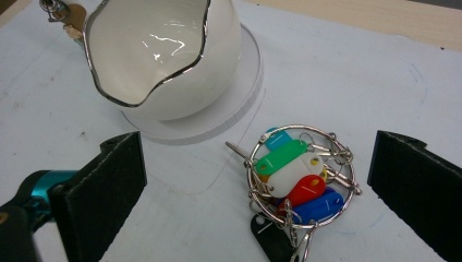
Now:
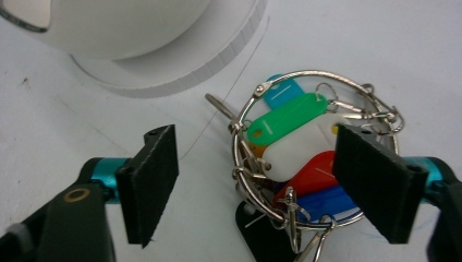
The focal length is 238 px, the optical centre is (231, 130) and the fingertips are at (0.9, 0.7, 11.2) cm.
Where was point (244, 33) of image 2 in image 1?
[249, 100]
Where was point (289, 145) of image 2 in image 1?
[284, 173]
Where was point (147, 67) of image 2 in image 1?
[184, 124]
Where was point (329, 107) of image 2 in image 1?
[309, 148]
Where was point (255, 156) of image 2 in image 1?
[263, 182]
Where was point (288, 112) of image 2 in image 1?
[282, 153]
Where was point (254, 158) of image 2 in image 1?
[262, 183]
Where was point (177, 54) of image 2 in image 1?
[204, 115]
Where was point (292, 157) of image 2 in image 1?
[287, 181]
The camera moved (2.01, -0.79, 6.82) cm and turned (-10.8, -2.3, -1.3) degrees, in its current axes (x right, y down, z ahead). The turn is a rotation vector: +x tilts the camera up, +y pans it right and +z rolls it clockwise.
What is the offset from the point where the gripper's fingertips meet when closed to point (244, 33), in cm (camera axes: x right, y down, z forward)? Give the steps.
Match in image 1: (249, 100)
Lens distortion: small, but the shift is too small to rely on once the turn is undone
Depth ≈ 15.6 cm
Right of the camera = (x - centre x) × depth / focal length = (244 - 231) × 15.6 / 238 = 0.9 cm
Down from the camera = (y - centre y) × depth / focal length = (33 - 130) × 15.6 / 238 = -6.4 cm
Offset = (right, down, depth) - fingertips = (0.9, -6.4, 15.6) - (0.9, 0.7, 11.2) = (0.0, -7.1, 4.4) cm
Between the fingers? no
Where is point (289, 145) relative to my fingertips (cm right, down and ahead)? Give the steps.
Match in image 1: (284, 173)
Lens distortion: small
With the camera's turn undone = (284, 173) rotated by (10.8, 2.3, 1.3) degrees = (293, 129)
Disparity in y = 129 - 145 = -16 px
Pixels from centre = 129 - 130 = -1 px
Depth = (focal length × move down - pixels from centre × move ahead) / disparity = (238 × (-0.79) - (-1) × 6.82) / (-16) = (-188.02 - (-6.82)) / (-16) = -181.2 / (-16) = 11.3 cm
Right of the camera = (x - centre x) × depth / focal length = (289 - 231) × 11.3 / 238 = 2.8 cm
Down from the camera = (y - centre y) × depth / focal length = (145 - 130) × 11.3 / 238 = 0.7 cm
Offset = (right, down, depth) - fingertips = (2.8, 0.7, 11.3) - (0.9, 0.7, 11.2) = (1.9, 0.0, 0.1) cm
Between the fingers? yes
